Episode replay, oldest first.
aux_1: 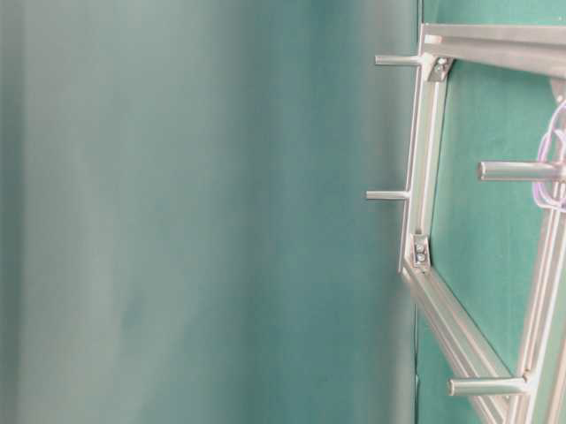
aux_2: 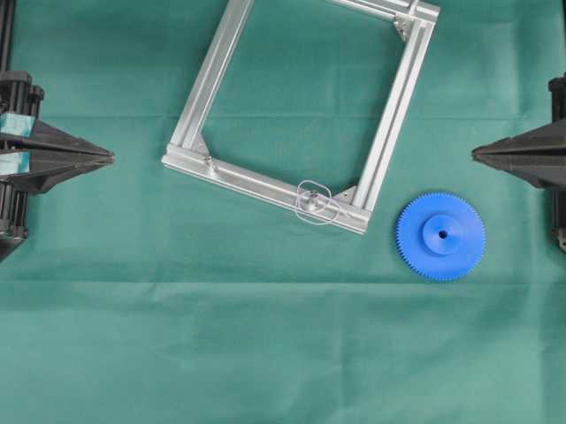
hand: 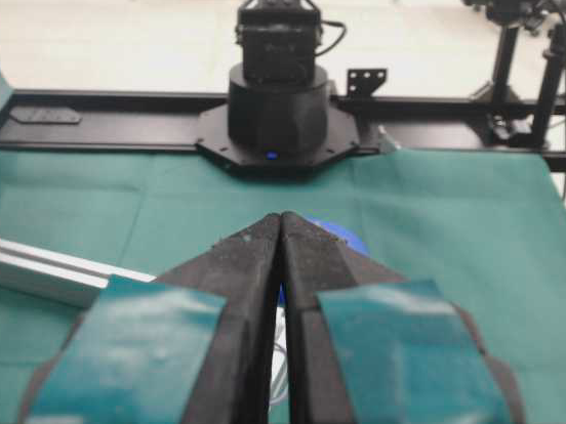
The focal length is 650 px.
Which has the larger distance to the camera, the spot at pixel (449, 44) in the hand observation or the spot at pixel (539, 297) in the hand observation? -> the spot at pixel (449, 44) in the hand observation
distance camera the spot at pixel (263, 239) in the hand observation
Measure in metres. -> approximately 0.10 m
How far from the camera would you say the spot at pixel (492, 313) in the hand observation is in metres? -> approximately 0.49 m
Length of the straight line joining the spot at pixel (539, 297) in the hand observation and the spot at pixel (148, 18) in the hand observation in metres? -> approximately 3.21 m
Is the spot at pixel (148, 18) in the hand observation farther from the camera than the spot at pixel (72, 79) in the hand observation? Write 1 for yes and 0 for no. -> 1
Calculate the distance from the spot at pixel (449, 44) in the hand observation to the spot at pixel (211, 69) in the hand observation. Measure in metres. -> approximately 1.18 m
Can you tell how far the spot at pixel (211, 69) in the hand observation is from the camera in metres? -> approximately 2.85 m
